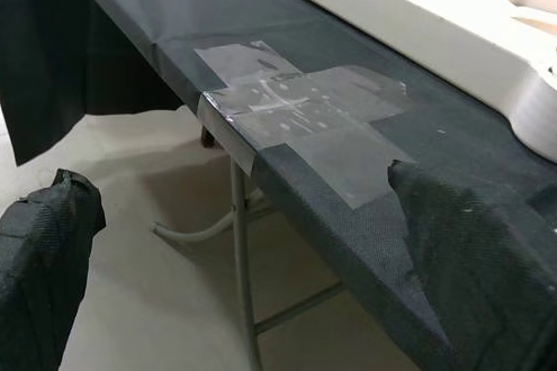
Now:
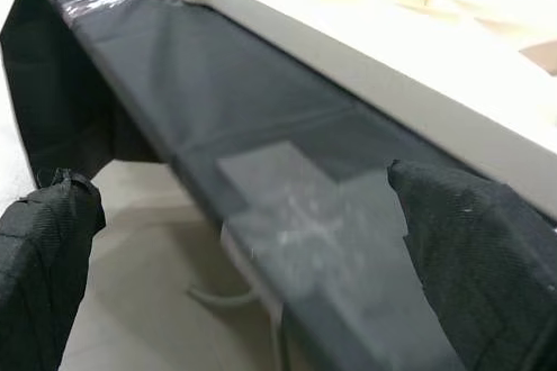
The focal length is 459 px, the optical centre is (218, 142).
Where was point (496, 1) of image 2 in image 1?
out of view
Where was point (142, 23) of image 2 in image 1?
out of view
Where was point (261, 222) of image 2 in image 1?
[235, 96]
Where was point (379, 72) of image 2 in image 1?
out of view
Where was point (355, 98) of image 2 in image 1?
[324, 11]
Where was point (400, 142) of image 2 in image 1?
[364, 46]
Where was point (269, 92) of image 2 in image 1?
[244, 2]
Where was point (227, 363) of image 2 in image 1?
[192, 293]
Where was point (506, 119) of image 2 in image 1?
[460, 19]
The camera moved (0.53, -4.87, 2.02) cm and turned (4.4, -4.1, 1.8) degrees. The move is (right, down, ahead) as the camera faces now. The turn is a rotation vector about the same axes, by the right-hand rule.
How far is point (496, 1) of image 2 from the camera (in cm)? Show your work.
Same point in image 1: out of view, so can't triangulate
Depth by eye ~ 55.3 cm
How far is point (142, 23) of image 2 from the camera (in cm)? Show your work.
Same point in image 1: out of view, so can't triangulate
Depth by eye ~ 48.8 cm
